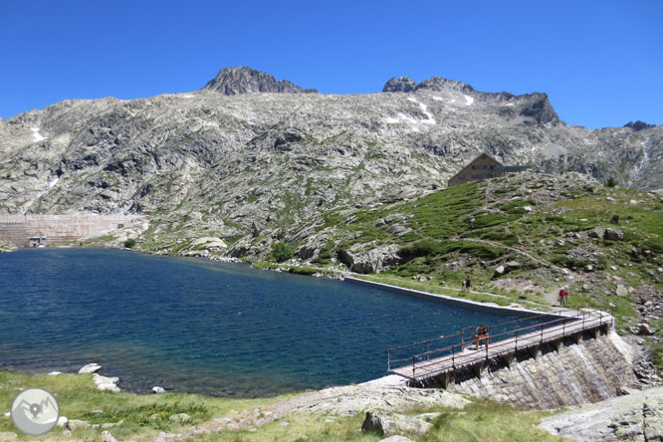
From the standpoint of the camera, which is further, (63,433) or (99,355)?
(99,355)

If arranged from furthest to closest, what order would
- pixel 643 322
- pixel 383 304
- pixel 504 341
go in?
1. pixel 383 304
2. pixel 643 322
3. pixel 504 341

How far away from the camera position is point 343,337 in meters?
44.6

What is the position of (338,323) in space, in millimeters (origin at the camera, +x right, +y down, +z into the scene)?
(1054, 14401, 51625)

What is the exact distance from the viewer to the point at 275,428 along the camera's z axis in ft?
60.6

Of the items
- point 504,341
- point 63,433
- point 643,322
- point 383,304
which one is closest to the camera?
point 63,433

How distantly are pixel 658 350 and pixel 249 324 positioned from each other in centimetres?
4738

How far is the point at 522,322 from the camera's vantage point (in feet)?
161

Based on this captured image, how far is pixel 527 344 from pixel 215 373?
28.0 m

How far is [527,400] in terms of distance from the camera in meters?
29.5

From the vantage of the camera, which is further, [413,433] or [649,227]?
[649,227]

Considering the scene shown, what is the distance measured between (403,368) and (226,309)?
1552 inches

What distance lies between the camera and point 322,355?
126 ft

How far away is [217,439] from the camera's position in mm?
17234

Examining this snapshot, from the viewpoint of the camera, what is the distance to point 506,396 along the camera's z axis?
2883 centimetres

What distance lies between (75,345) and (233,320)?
1902 centimetres

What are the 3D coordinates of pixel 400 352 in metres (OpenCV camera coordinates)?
(7.51, 14.32, 39.72)

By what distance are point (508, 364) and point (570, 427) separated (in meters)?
14.1

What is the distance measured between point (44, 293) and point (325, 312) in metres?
54.5

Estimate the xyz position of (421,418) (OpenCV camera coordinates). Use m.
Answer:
(4.39, 9.62, 17.81)

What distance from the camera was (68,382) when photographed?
1094 inches

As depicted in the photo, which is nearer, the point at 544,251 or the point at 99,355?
the point at 99,355

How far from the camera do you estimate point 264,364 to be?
3559 cm
